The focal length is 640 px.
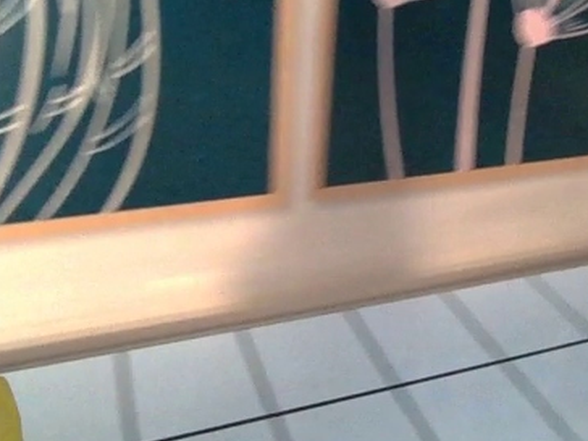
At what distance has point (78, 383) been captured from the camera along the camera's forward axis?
1.635 ft

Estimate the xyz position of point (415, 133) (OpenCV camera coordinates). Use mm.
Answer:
(107, -77, 554)

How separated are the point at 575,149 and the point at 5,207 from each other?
520 millimetres

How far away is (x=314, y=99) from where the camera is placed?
0.51 metres

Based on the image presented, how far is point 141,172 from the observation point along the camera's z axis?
49.1cm

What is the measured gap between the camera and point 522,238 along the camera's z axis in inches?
25.94

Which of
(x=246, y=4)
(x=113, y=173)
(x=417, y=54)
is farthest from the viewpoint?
(x=417, y=54)

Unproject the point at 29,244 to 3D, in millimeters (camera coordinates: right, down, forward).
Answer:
(-198, 18, 490)

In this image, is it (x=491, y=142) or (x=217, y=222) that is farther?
(x=491, y=142)

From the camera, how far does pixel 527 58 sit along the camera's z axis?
55.5cm

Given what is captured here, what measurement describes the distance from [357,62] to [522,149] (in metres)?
0.20

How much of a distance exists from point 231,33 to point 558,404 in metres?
0.38

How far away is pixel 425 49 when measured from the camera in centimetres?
51.7

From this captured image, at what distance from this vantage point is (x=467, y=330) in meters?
0.57

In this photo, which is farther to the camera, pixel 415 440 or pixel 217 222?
pixel 217 222

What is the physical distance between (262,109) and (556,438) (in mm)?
330

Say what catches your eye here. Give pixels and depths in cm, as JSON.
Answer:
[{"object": "pale wooden rail", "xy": [296, 264], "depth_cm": 57.8}]

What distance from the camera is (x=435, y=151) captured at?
22.43 inches
